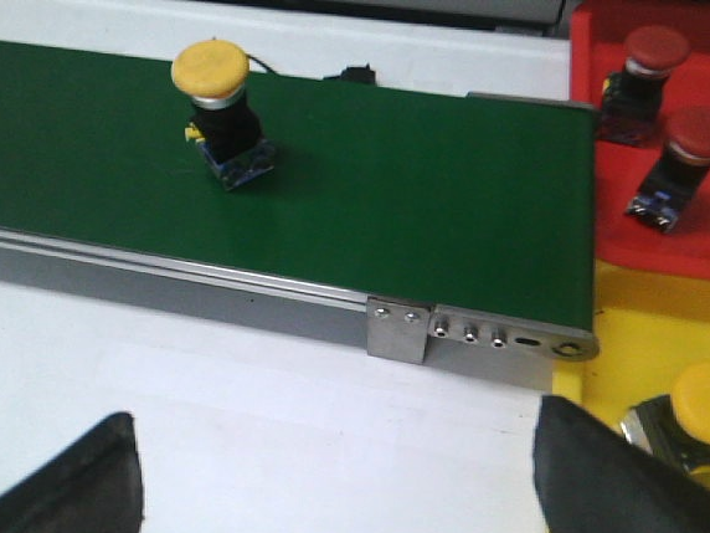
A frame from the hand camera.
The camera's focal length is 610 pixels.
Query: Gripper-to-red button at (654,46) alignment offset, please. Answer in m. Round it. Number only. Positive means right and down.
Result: 0.19, -0.07
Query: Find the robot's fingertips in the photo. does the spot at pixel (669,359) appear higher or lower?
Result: higher
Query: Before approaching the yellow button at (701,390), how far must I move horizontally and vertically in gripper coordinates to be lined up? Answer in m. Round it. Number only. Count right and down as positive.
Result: 0.16, 0.07
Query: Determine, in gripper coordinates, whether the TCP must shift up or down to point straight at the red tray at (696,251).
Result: down
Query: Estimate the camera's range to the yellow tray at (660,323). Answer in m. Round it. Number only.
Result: 0.37
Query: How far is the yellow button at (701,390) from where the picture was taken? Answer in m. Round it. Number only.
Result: 0.27
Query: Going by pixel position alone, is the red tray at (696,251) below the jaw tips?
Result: no
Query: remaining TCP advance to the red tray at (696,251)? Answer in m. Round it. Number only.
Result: 0.27
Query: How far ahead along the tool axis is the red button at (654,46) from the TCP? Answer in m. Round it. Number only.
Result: 0.31
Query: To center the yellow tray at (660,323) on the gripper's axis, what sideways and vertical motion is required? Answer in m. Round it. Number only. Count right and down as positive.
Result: 0.19, 0.08
